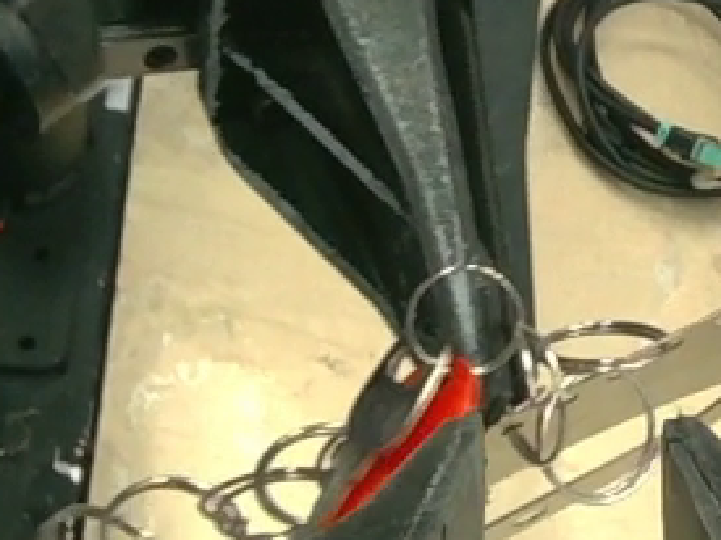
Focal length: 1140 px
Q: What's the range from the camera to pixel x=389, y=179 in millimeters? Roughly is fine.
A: 187 mm
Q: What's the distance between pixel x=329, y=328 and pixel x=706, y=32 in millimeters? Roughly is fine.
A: 300 mm
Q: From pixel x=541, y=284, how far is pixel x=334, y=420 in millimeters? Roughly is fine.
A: 122 mm
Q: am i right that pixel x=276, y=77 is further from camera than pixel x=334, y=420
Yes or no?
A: no
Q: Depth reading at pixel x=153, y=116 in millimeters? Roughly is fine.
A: 555 mm
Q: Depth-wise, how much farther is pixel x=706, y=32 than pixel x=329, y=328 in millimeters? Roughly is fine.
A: 127 mm
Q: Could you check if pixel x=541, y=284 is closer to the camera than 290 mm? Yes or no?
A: no
